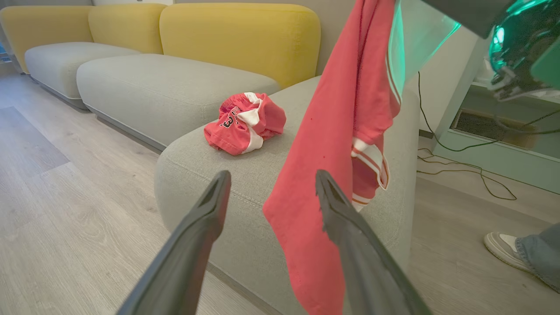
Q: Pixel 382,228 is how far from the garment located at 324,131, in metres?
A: 0.238 metres
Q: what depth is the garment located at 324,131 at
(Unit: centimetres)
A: 19.0 centimetres
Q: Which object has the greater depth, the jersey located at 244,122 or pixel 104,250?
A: pixel 104,250
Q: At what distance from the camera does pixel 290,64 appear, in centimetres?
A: 110.4 centimetres
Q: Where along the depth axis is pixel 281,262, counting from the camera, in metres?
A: 0.361 metres
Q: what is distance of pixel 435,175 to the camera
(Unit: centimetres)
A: 107.2 centimetres
